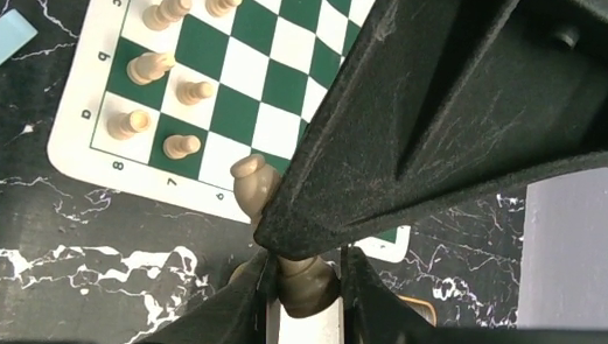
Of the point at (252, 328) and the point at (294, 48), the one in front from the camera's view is the point at (252, 328).
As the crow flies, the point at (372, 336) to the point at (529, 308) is 67 centimetres.
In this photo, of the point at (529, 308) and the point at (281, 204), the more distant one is the point at (529, 308).
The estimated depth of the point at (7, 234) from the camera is 28 centimetres.
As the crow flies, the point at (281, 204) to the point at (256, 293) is 2 centimetres.
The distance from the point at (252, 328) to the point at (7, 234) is 25 centimetres.
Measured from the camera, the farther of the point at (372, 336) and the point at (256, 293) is the point at (256, 293).
